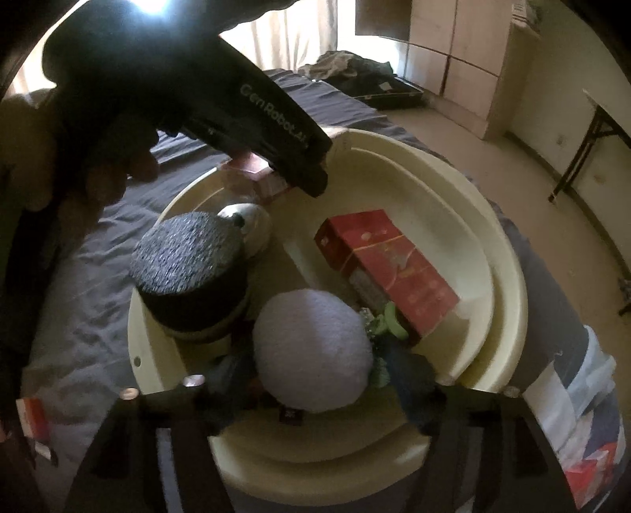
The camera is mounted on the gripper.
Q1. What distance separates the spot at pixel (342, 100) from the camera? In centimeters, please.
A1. 47.6 cm

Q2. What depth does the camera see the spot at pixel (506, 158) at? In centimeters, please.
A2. 108.5 cm

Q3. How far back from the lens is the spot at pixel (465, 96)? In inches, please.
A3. 37.7 in

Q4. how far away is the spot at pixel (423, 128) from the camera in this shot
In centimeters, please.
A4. 121.3 cm

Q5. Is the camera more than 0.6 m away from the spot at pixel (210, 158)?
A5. No

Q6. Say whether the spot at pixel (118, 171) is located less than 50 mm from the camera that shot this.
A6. No

